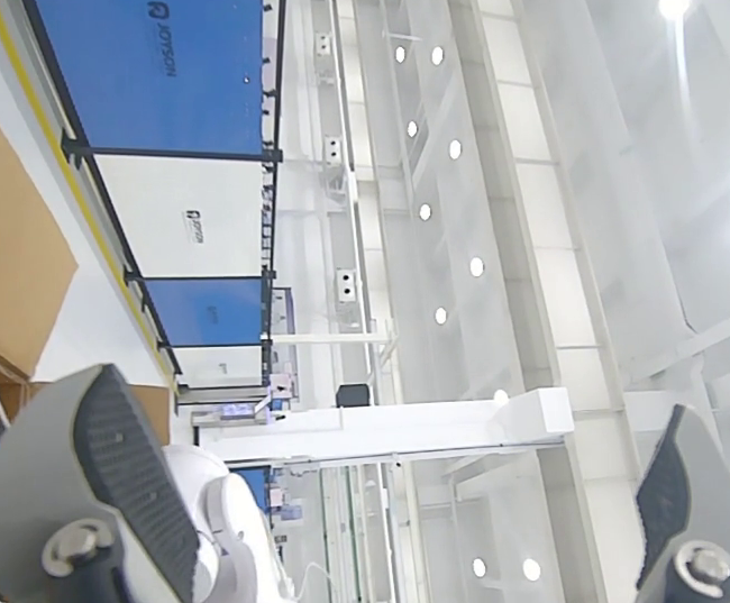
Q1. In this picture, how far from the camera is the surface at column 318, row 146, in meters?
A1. Approx. 8.118 m.

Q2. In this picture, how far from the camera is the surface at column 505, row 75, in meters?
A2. Approx. 6.442 m.

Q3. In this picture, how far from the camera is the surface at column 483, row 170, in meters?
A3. Approx. 6.743 m.

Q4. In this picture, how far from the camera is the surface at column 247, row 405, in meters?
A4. Approx. 6.296 m.

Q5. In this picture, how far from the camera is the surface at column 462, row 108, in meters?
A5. Approx. 7.245 m.

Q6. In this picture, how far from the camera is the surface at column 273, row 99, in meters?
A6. Approx. 2.830 m.

